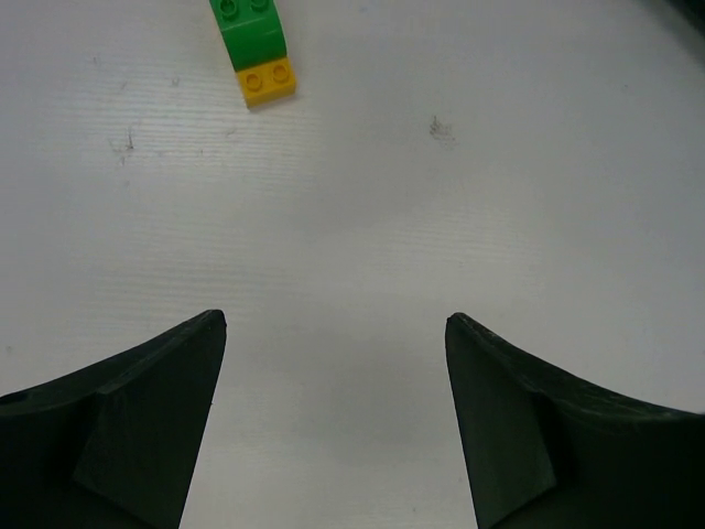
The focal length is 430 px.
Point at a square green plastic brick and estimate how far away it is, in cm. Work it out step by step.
Position in the image: (248, 22)
Opposite edges: (223, 36), (278, 19)
Size in pixels = √((278 - 223)² + (36 - 19)²) = 58 px
True size ≈ 3.1 cm
Depth = focal length × true size / size in pixels = 430 × 3.1 / 58 = 23.0 cm
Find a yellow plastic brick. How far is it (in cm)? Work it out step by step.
Position in the image: (268, 82)
Opposite edges: (241, 90), (293, 74)
Size in pixels = √((293 - 241)² + (90 - 74)²) = 54 px
True size ≈ 3.1 cm
Depth = focal length × true size / size in pixels = 430 × 3.1 / 54 = 24.7 cm
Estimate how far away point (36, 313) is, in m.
0.254
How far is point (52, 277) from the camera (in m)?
0.253
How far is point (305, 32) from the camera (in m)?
0.263
